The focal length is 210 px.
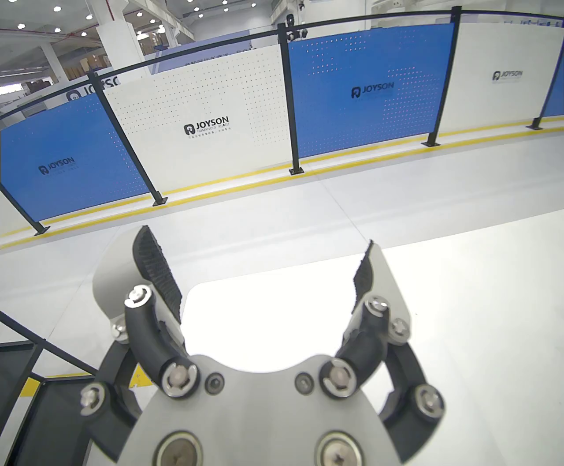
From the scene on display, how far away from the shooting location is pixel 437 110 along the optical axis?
190.6 cm

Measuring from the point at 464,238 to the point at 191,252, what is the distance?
1.48 metres

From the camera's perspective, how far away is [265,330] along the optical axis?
0.37 meters

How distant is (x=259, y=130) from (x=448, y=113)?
187.2 cm

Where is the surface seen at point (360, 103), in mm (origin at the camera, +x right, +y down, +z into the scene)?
(826, -1160, 1805)

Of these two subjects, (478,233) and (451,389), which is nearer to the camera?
(451,389)

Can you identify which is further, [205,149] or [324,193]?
[205,149]

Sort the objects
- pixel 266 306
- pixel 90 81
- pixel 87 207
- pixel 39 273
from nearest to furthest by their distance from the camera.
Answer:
pixel 266 306 < pixel 90 81 < pixel 39 273 < pixel 87 207

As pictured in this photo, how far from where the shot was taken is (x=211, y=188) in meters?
2.10

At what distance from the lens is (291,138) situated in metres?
1.94

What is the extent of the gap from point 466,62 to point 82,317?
3596mm

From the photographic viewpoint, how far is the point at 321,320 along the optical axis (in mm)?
366

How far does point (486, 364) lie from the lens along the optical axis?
0.27m

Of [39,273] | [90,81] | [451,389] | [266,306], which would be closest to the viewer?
[451,389]

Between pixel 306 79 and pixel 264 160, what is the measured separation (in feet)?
2.46

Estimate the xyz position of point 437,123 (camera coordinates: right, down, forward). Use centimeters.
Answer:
(168.7, -110.6, 197.5)

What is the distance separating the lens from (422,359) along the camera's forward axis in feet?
0.96

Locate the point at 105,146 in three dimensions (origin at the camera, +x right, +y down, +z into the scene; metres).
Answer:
(-1.433, -0.786, 1.788)

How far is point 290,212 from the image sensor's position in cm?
165.5

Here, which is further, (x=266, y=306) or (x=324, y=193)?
(x=324, y=193)

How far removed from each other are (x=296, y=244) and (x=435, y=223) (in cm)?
90.3

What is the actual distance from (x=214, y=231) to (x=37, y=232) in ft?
6.96

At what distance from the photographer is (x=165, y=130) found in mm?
1784
